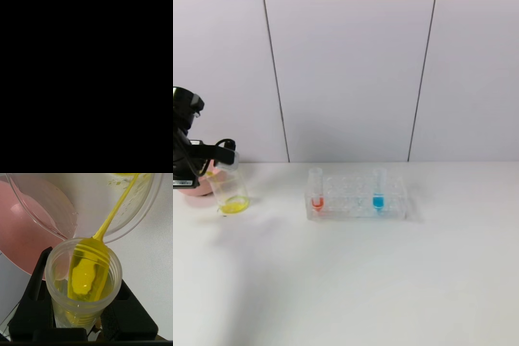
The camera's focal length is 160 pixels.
Depth reading at the pink bowl at (8, 231)? I need it in millimeters. Reply in plain English.
Answer:
The pink bowl at (8, 231) sits about 236mm away.
Who is nearer to the camera, the spot at (144, 224) or the spot at (134, 283)? Reply in plain English.
Answer:
It's the spot at (144, 224).
How far is the spot at (136, 276) from me, looking through this camera? I need it in millimeters. Reply in plain English.
Answer:
That's 259mm.
Does the spot at (125, 317) fall at a range of less than 120mm from the camera?
Answer:
Yes.
i need the depth for the spot at (98, 205)
I need it in millimeters. Reply in plain English.
Answer:
203mm or so.
What is the depth value of the spot at (28, 263)? I need it in millimeters. Reply in plain English.
Answer:
I'd say 247mm.
